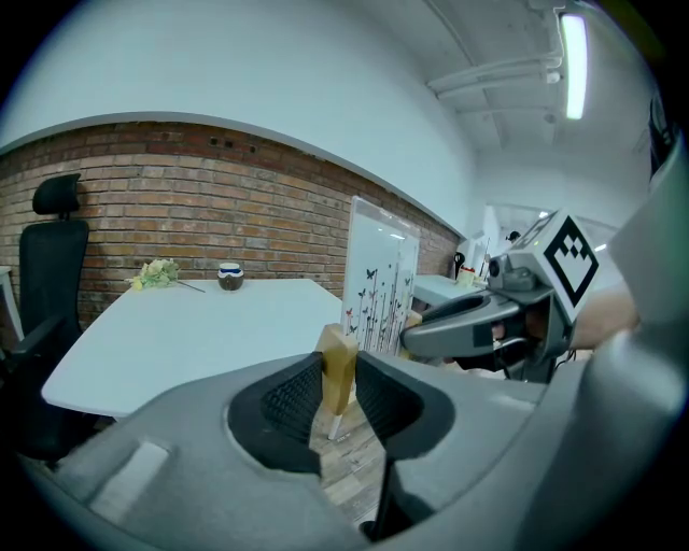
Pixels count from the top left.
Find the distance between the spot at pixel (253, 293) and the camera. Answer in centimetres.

approx. 56.6cm

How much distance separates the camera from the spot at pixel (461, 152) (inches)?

approx. 63.5in

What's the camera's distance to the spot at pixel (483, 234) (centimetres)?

approx. 228.0cm

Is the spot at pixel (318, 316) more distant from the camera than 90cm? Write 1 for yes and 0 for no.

0

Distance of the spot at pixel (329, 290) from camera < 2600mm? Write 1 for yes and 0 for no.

1

